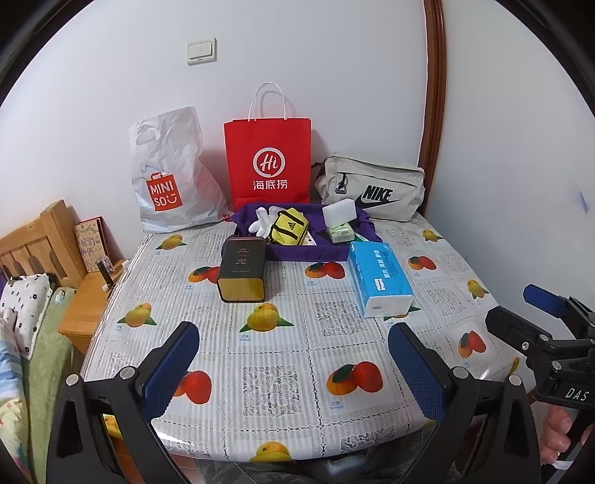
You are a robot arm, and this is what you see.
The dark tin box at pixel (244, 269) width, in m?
Maybe 0.079 m.

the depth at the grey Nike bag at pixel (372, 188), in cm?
The grey Nike bag at pixel (372, 188) sits about 62.1 cm away.

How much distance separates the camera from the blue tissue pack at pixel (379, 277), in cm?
Roughly 37.6 cm.

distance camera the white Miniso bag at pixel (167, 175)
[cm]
I'd estimate 45.9 cm.

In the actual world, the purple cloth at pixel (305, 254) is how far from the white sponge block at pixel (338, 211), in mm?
It's about 146 mm.

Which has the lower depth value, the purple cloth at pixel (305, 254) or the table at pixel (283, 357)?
It looks like the table is nearer.

